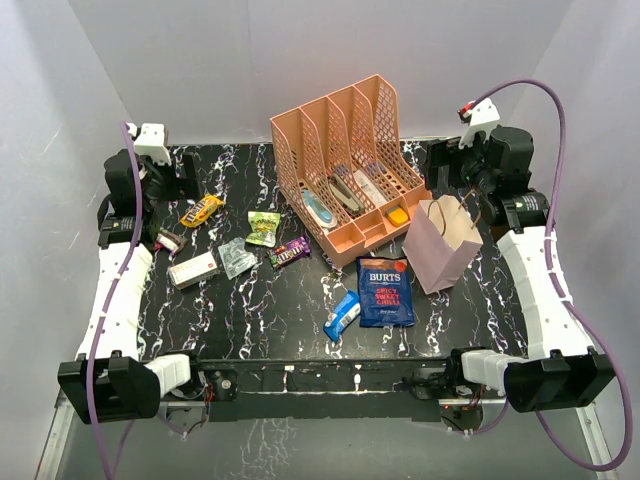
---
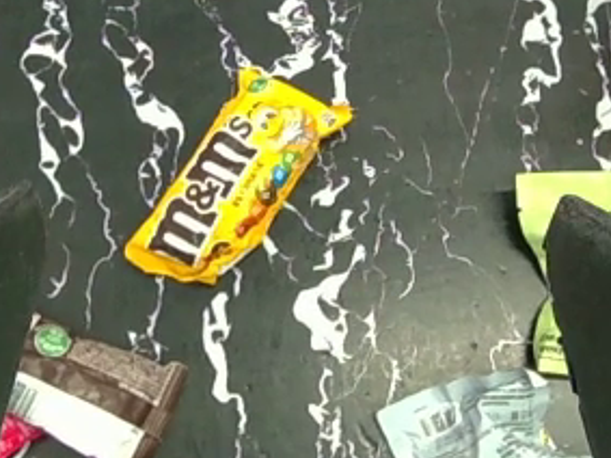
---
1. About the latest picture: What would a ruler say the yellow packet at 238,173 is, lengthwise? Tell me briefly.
11.5 centimeters.
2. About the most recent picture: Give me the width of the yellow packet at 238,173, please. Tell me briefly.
roughly 5.2 centimeters
